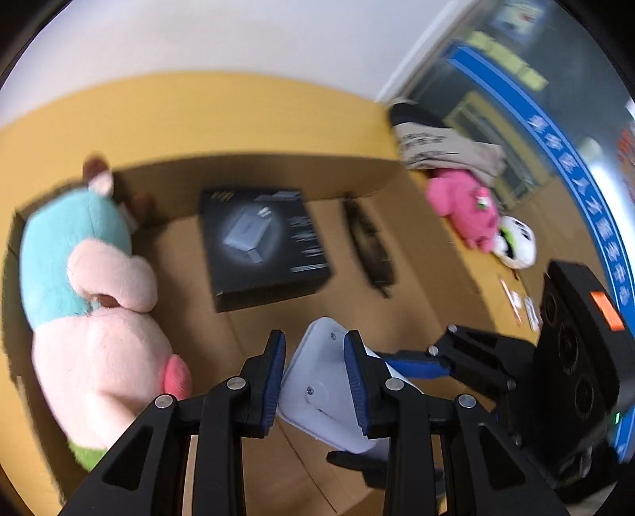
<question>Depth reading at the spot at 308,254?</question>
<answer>Around 0.194m</answer>
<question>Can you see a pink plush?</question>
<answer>Yes</answer>
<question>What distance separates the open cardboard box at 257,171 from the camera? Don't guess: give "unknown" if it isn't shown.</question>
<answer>Around 0.201m</answer>
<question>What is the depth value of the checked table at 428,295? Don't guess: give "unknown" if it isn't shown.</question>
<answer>unknown</answer>
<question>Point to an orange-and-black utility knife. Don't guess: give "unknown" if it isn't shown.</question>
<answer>unknown</answer>
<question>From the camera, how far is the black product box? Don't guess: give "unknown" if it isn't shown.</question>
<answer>Around 0.179m</answer>
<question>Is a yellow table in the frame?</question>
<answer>Yes</answer>
